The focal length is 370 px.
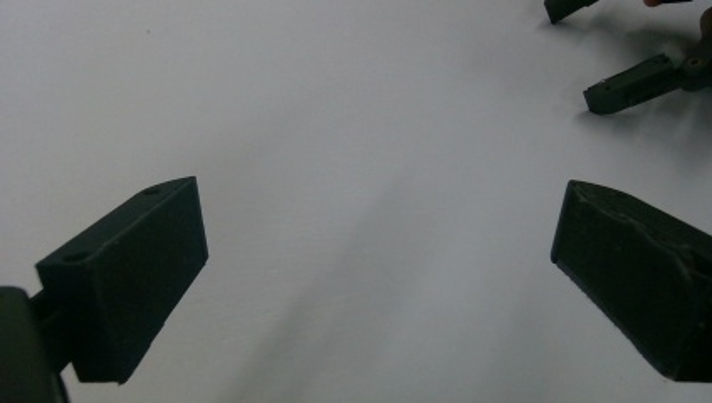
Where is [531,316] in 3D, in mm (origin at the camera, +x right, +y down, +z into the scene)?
(79, 52, 163)

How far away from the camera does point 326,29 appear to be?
0.826ft

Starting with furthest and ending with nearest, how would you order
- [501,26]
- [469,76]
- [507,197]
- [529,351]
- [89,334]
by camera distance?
[501,26] → [469,76] → [507,197] → [529,351] → [89,334]

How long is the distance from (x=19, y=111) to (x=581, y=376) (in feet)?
1.035

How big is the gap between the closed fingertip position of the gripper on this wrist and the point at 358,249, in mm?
67

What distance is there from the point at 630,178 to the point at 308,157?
181 millimetres

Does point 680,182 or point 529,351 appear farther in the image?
point 680,182

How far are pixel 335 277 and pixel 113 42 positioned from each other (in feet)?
0.703

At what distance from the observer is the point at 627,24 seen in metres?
0.274

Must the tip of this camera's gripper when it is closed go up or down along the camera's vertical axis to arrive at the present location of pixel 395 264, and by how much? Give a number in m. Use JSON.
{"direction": "down", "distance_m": 0.028}

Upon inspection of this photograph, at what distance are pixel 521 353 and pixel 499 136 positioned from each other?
11.8 cm

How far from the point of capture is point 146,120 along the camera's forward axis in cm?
20.6

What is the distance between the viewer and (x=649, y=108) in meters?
0.230

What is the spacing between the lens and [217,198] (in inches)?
7.25

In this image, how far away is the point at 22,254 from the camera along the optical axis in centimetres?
16.5

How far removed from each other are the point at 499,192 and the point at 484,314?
0.066 m

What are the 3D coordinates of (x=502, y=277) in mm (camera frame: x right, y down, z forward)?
(69, 36, 171)

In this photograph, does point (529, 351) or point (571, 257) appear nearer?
point (571, 257)

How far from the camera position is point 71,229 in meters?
0.172

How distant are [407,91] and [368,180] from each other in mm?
70

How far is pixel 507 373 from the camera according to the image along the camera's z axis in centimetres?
15.2

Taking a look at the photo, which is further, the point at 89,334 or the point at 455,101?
the point at 455,101

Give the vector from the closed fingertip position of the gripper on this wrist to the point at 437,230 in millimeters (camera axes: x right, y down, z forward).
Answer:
(30, 12, 69)

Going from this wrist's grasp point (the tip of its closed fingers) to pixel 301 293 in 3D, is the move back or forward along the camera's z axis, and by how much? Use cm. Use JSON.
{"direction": "forward", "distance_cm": 5.2}

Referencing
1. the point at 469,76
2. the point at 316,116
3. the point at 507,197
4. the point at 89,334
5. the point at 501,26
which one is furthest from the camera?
the point at 501,26

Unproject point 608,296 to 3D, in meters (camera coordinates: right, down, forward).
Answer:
(0.051, 0.019, 0.072)

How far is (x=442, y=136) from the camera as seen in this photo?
209mm
